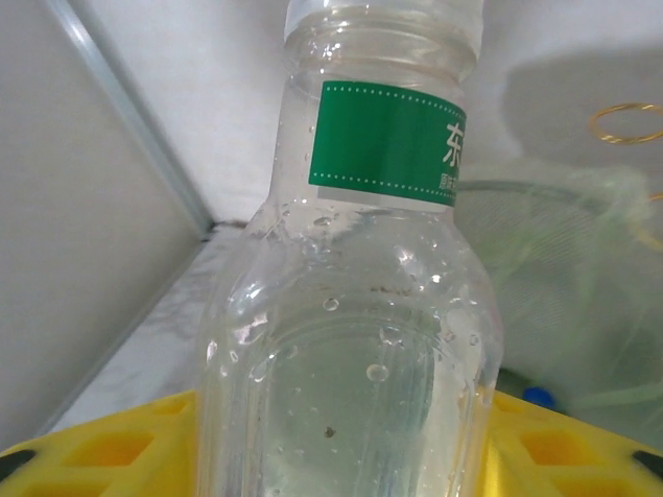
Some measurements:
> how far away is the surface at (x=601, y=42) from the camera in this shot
360 mm
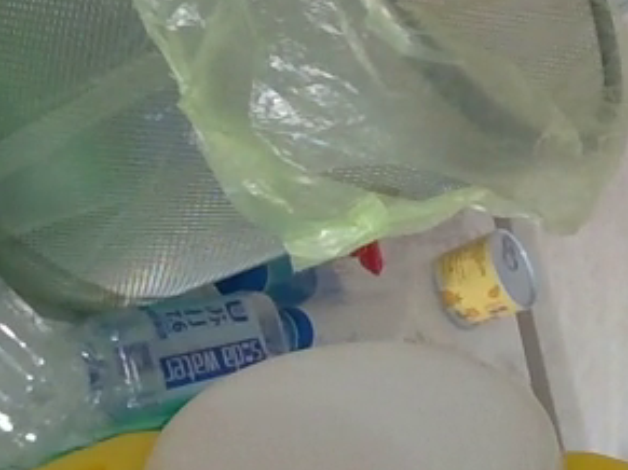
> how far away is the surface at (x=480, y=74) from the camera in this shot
244 mm
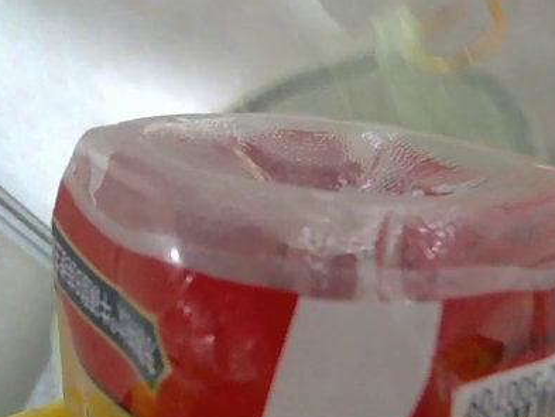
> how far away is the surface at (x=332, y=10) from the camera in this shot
507 mm
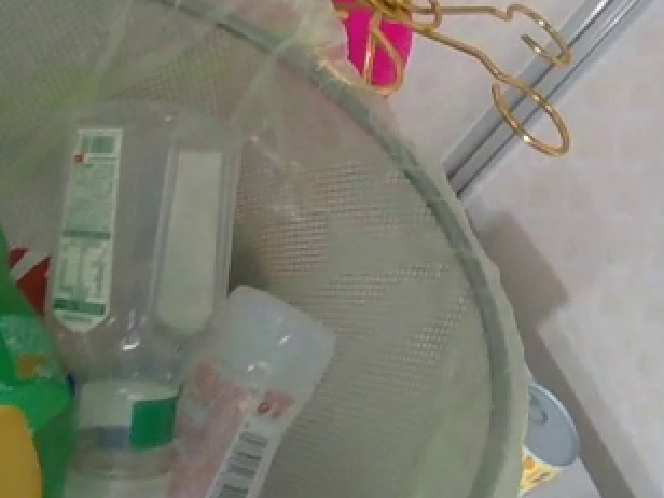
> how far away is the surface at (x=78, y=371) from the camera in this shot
332 mm
